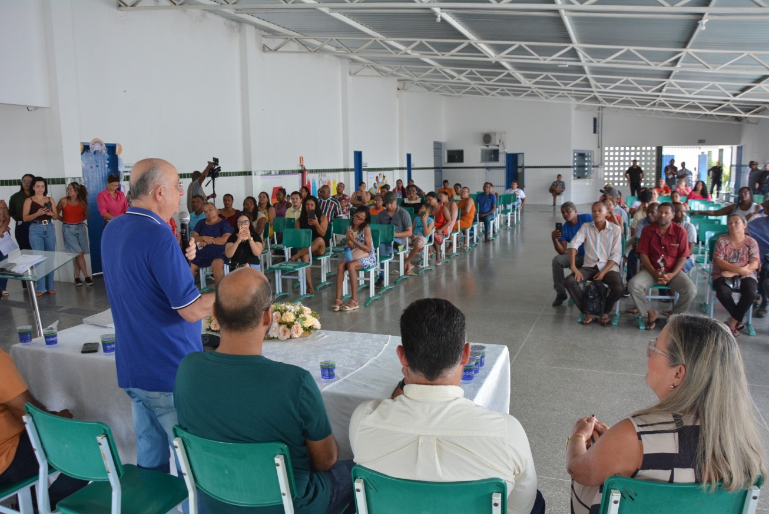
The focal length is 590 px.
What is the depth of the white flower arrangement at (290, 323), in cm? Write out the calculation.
Opposite edges: (270, 326), (321, 326)
Real size ≈ 29.1 cm
Size in pixels = 321 - 270 = 51 px
Distance from the camera = focal length × real size / size in pixels = 590 × 29.1 / 51 = 336.6 cm
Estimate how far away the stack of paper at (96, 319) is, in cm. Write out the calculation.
Opposite edges: (83, 322), (111, 311)
Real size ≈ 18.4 cm
Size in pixels = √((111 - 83)² + (322 - 311)²) = 30 px
Distance from the camera = focal length × real size / size in pixels = 590 × 18.4 / 30 = 361.9 cm
